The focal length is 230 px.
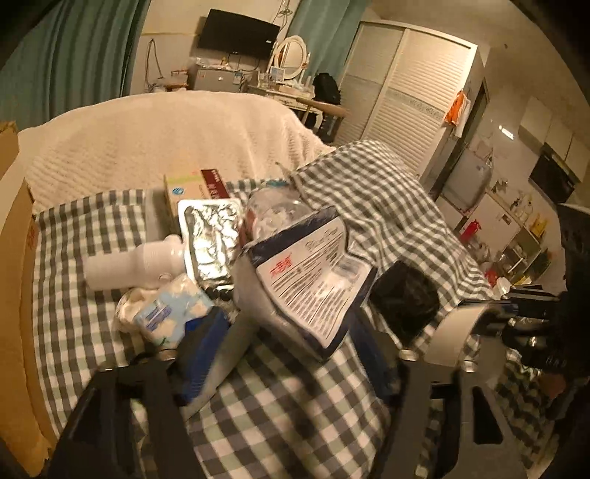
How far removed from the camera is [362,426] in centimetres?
10.6

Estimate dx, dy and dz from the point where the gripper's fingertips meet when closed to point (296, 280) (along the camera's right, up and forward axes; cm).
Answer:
(0.7, 1.7, 1.3)

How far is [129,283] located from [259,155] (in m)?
0.325

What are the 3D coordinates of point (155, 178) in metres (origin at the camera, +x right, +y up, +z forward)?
(-0.175, 0.100, 0.257)

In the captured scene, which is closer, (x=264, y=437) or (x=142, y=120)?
(x=264, y=437)

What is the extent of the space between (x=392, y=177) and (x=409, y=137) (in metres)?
1.925

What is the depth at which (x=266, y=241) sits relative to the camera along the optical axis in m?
0.136

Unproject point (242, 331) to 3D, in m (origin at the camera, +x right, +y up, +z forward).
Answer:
(-0.029, -0.053, 0.145)

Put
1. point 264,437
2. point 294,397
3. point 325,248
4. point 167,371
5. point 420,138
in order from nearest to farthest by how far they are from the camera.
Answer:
point 167,371, point 264,437, point 294,397, point 325,248, point 420,138

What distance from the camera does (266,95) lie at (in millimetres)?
1565

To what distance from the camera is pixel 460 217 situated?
7.488 feet

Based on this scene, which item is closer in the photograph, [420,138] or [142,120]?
[142,120]

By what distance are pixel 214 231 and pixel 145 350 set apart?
0.125 metres

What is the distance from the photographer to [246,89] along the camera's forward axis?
5.434 feet

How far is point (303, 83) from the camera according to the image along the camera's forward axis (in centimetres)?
190.9

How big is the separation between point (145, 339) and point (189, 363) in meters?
0.112

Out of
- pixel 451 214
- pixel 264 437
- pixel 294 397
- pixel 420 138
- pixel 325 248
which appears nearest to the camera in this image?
pixel 264 437

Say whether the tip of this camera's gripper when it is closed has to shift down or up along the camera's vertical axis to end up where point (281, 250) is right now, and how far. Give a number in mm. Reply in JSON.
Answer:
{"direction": "up", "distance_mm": 36}

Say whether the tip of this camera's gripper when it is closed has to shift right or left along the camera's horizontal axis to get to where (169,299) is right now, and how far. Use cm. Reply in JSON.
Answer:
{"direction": "left", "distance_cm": 7.8}

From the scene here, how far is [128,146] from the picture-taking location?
0.812ft

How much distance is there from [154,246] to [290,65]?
2408 mm

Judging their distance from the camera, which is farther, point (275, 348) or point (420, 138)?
point (420, 138)

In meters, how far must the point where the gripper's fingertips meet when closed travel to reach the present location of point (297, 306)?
0.008

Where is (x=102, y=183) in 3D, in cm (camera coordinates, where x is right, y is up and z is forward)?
(-23.5, 8.8, 20.9)

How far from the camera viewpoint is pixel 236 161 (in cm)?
34.8

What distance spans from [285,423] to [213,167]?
1.096 feet

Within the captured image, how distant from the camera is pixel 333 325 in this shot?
13.8 cm
